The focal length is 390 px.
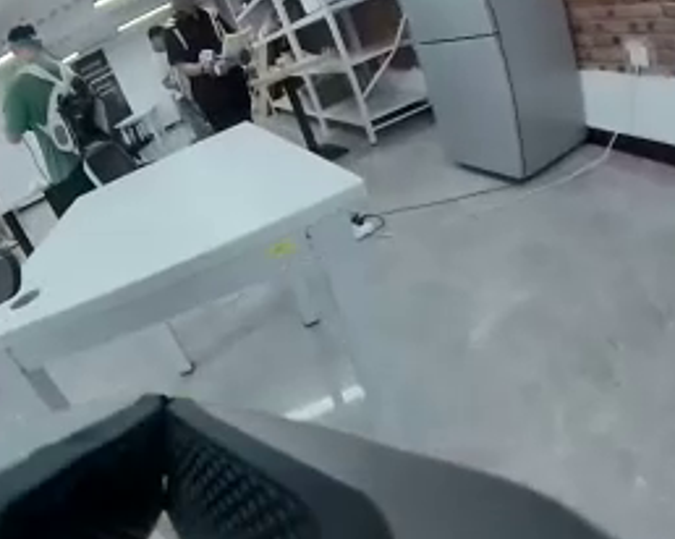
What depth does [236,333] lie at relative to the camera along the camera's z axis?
1.561m

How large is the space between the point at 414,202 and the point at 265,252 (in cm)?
162.3

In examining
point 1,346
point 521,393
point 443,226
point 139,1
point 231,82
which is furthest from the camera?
point 139,1

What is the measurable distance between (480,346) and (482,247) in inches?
19.35

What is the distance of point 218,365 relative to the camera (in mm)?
1434

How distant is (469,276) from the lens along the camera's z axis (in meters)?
1.486

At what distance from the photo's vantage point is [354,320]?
1.861ft

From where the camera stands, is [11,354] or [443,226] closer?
[11,354]

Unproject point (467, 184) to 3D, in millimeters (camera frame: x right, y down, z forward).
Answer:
(633, -390, 1995)

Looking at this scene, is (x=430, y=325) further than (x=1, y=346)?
Yes

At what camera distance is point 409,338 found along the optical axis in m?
1.332

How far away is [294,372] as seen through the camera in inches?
52.32

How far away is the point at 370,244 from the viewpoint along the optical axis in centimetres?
182.7

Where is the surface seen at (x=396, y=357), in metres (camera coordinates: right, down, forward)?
(0.182, 0.264, 1.281)

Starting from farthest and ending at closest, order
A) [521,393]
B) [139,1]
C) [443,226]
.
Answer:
[139,1] > [443,226] > [521,393]

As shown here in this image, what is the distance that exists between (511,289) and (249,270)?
1.119 metres

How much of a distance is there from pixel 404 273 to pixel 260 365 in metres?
0.635

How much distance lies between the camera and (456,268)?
5.051 feet

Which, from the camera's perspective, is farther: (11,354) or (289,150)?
(289,150)

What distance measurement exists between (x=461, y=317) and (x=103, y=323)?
1.130 metres

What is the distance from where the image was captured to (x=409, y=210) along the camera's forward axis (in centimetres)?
196.8

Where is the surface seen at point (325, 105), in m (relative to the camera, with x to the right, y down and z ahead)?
(-0.045, -1.523, 3.657)

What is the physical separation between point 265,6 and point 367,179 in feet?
9.221
